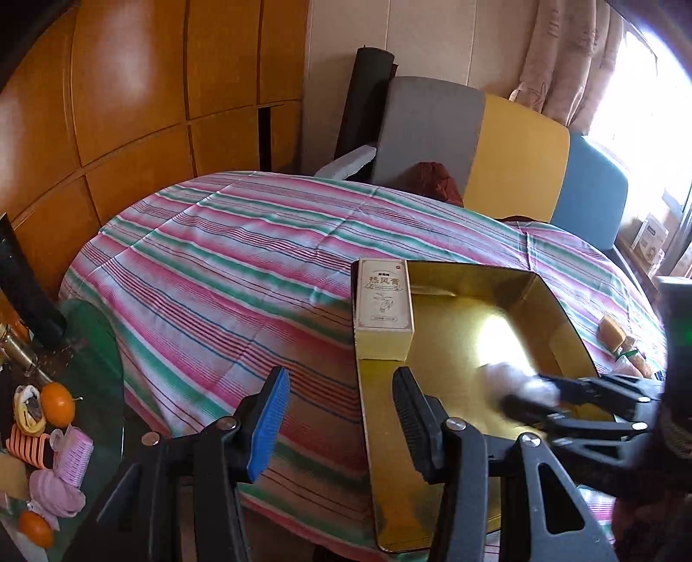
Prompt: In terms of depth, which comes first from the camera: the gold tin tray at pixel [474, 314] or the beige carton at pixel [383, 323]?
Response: Pretty sure it's the beige carton.

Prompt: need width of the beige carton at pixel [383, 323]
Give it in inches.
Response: Somewhere near 2.0 in.

